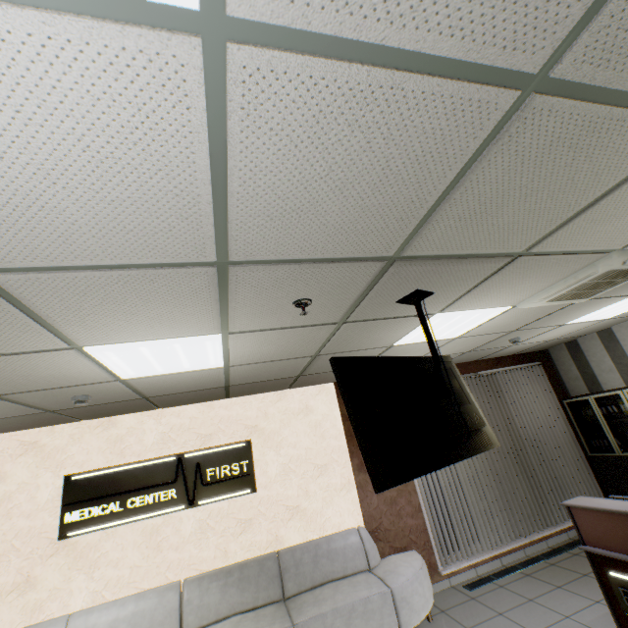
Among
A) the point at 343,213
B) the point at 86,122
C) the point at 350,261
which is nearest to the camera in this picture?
the point at 86,122

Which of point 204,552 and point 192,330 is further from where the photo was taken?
point 204,552

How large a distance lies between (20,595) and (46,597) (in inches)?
11.2

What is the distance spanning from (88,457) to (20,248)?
14.3 ft

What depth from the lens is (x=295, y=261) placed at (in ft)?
5.72

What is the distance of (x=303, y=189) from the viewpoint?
1.25 meters

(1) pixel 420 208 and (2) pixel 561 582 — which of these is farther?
(2) pixel 561 582

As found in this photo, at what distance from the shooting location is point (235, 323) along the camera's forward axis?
234 centimetres

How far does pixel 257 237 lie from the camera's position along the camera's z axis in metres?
1.47

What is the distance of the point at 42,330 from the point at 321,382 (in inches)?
160

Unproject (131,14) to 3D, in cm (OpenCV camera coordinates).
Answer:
(-40, -66, 69)

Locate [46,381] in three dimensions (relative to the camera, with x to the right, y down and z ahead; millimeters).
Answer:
(-2300, 578, 2701)

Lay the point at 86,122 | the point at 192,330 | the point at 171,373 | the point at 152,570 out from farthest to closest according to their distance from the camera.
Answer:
the point at 152,570
the point at 171,373
the point at 192,330
the point at 86,122

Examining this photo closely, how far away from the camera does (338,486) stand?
16.4ft

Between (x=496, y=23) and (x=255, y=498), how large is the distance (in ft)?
17.6

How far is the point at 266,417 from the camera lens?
516 centimetres

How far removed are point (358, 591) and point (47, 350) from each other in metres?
4.27

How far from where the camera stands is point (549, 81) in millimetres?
1036

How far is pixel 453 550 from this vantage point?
517 centimetres

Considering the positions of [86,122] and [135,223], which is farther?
[135,223]

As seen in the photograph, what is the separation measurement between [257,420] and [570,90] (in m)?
5.07

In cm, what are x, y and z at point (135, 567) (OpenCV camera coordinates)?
(-229, 326, 403)

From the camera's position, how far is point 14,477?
4113 mm
